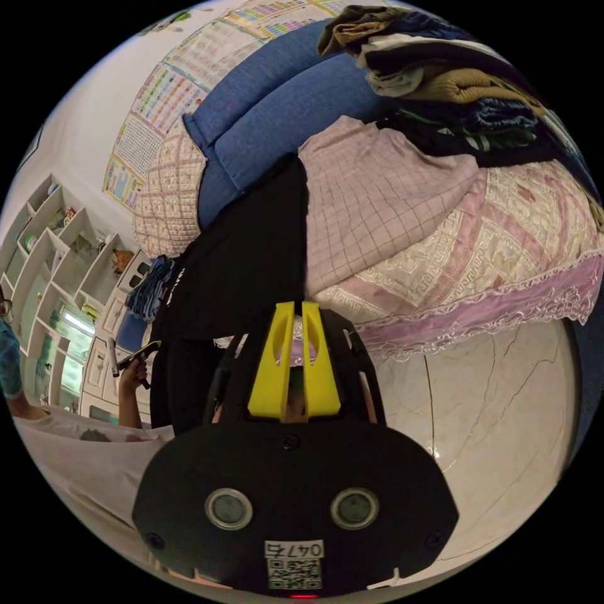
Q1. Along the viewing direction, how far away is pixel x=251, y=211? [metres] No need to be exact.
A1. Close to 0.71 metres.

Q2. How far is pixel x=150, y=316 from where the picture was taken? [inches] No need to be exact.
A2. 49 inches from the camera.

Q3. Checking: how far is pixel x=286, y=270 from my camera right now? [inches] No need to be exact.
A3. Looks like 15 inches.

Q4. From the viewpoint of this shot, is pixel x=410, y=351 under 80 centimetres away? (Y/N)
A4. Y

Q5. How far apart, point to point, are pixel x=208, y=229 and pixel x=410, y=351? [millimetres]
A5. Close to 1403 millimetres.

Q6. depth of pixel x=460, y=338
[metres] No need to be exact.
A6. 0.36 metres.

